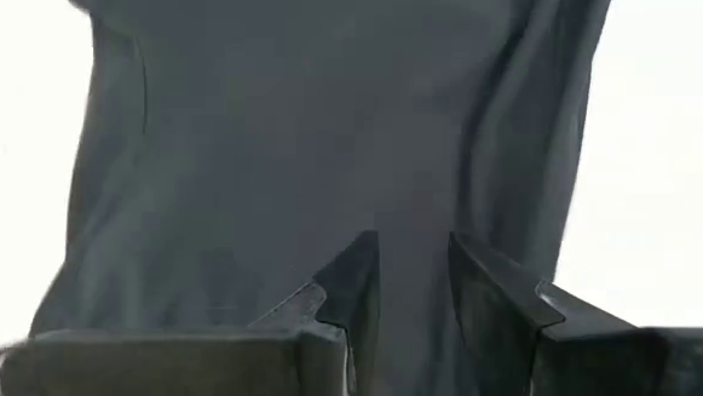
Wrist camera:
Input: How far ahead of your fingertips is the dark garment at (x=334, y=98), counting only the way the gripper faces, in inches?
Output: ~4.9 in.
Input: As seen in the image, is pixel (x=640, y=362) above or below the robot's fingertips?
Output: Below.
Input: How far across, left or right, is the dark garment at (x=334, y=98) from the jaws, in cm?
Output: Left 3.4 cm.
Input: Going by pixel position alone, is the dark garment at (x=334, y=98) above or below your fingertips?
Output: Above.
